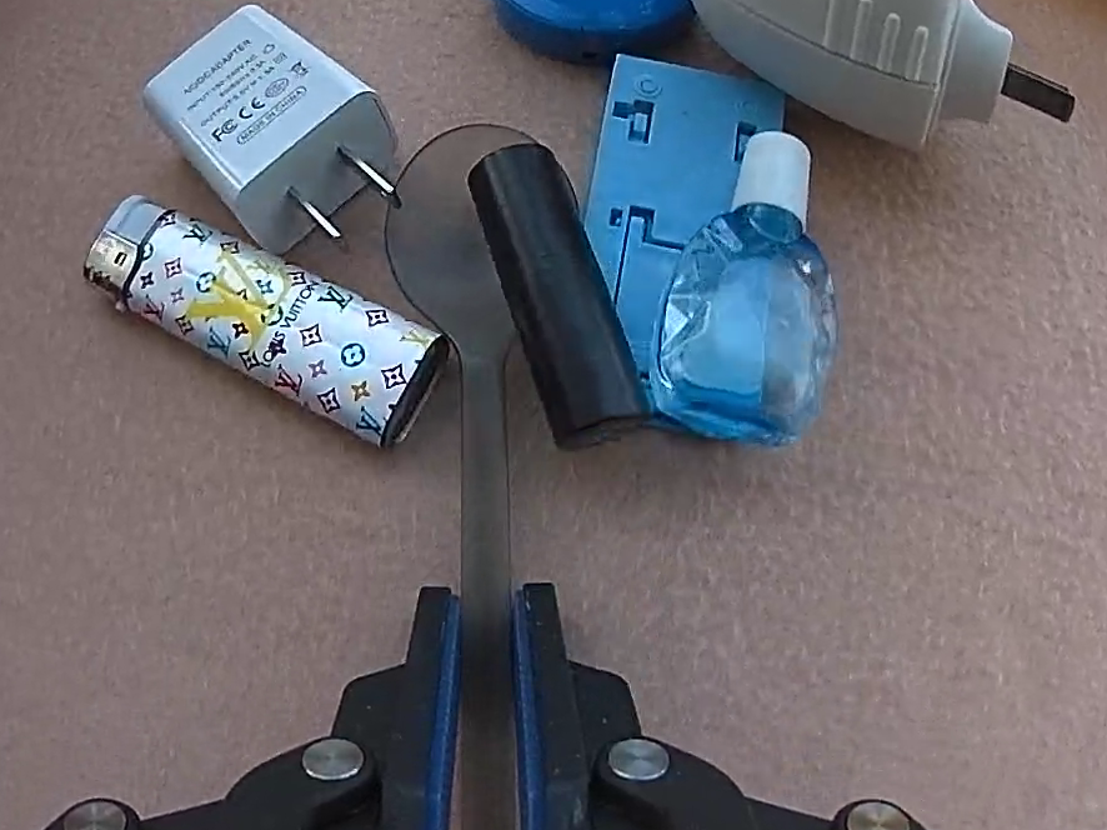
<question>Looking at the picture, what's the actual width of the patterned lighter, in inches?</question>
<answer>about 0.9 in</answer>
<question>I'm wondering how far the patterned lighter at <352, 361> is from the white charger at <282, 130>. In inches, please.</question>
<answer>about 1.8 in</answer>
